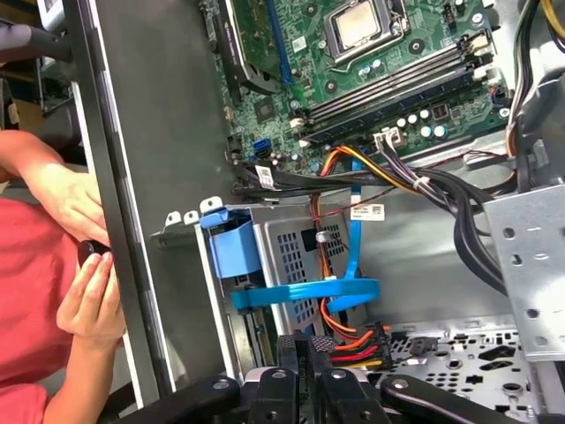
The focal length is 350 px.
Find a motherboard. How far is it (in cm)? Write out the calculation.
Position in the image: (319, 75)
Edge pixels: (221, 87), (505, 87)
Size in the image = 505 - 221 = 284 px
Actual size ≈ 26.6 cm
Depth = focal length · actual size / size in the image = 350 · 26.6 / 284 = 32.8 cm
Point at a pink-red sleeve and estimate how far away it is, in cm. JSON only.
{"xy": [22, 401], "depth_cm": 56.4}
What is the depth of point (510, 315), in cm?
27.0
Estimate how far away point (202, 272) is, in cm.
29.7
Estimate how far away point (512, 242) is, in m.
0.128
